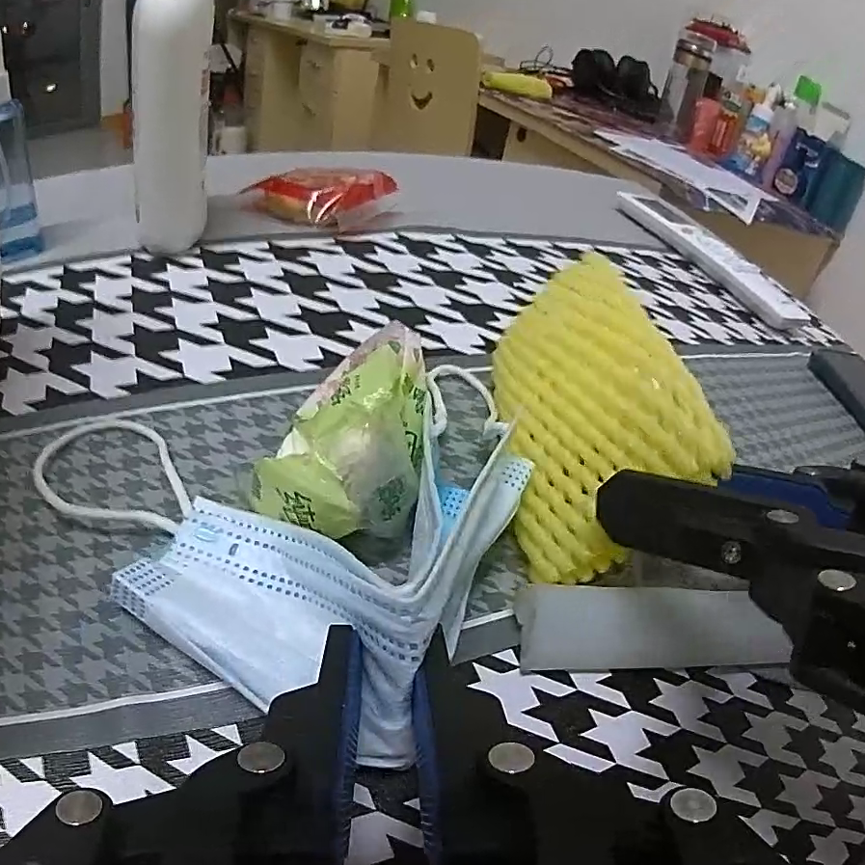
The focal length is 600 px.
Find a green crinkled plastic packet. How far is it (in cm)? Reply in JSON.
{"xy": [354, 450], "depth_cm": 14.5}
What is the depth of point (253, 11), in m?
2.134
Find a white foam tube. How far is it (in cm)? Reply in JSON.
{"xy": [638, 638], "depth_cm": 14.8}
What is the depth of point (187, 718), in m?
0.127
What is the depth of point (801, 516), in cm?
9.9
